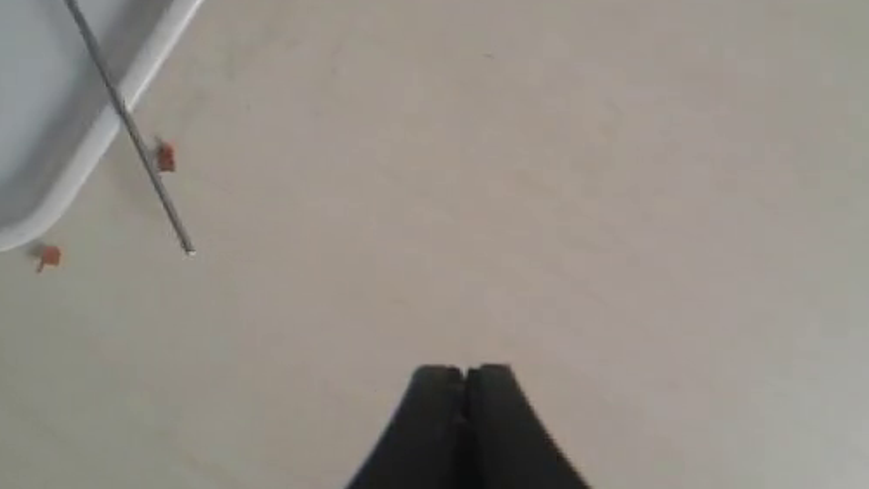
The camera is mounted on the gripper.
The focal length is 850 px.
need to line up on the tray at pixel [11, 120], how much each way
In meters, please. left by 0.132 m, up by 0.004 m
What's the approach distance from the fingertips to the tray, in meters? approx. 0.148 m
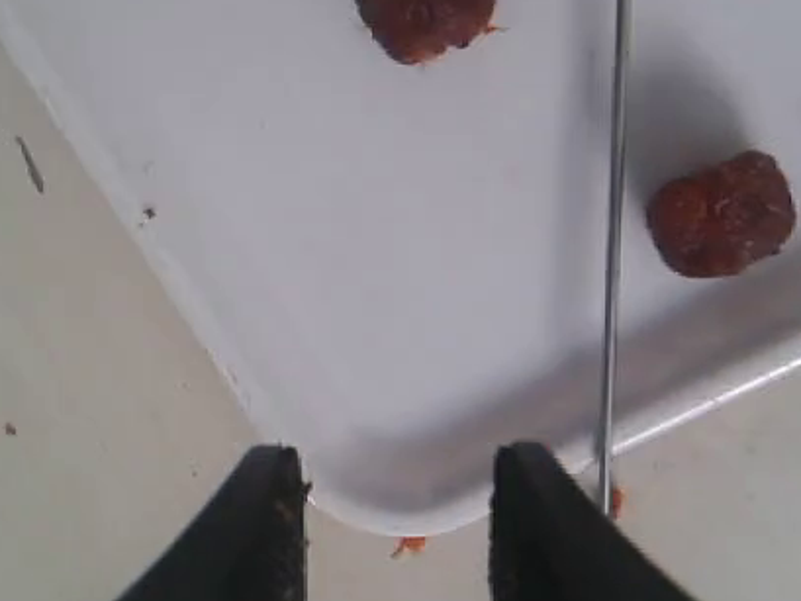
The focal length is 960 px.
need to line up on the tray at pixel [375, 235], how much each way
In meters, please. left by 0.004 m, up by 0.002 m
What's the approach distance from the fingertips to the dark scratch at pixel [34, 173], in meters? approx. 0.123 m
